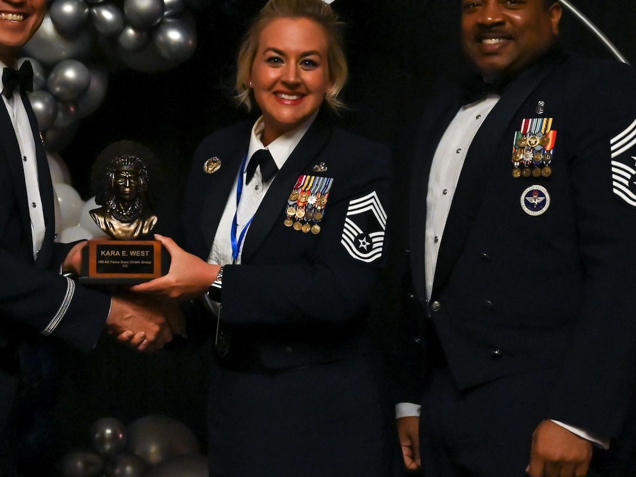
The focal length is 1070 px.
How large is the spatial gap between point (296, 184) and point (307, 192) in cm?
3

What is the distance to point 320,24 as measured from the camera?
8.51 ft

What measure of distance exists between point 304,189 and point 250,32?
45cm

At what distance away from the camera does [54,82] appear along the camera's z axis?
325 cm

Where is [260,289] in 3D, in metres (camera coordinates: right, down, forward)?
(-0.13, 0.11, 2.39)

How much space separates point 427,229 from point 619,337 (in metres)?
0.53

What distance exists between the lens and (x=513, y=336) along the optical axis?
7.60ft

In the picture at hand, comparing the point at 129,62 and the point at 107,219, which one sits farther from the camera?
the point at 129,62

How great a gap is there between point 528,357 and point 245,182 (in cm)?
80

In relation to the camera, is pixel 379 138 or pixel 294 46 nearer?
pixel 294 46

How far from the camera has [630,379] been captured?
2.21m

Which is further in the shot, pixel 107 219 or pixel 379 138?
pixel 379 138

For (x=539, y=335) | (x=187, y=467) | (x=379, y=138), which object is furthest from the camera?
(x=379, y=138)

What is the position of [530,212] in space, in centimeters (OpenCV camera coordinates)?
(46, -6, 235)

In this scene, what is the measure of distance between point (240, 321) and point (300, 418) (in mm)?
261

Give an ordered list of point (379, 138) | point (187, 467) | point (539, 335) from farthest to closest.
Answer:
point (379, 138) > point (187, 467) > point (539, 335)

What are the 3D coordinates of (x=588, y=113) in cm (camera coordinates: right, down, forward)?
(57, -26, 232)

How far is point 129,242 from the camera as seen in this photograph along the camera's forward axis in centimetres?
246

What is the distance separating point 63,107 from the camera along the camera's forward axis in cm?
331

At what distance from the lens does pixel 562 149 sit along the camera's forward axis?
2343 millimetres

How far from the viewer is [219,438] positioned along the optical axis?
8.22 feet

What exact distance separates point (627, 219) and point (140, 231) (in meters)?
1.15

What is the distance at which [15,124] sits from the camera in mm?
2490
